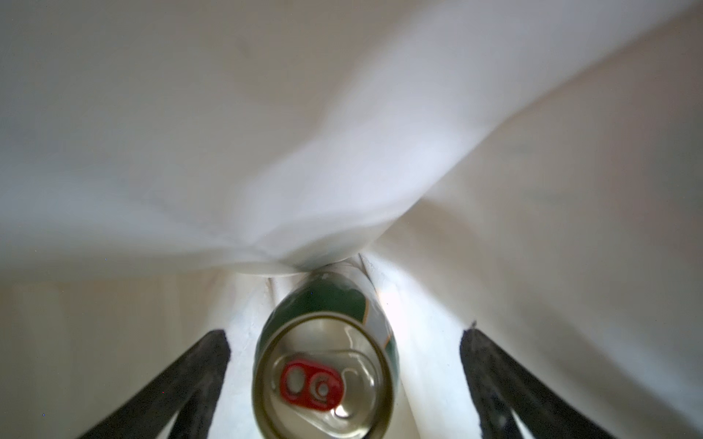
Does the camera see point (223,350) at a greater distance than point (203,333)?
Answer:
No.
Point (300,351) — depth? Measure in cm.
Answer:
10.0 cm.
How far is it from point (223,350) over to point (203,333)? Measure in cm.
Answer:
13.6 cm.
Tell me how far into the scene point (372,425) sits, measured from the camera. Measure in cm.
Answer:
9.6 cm.
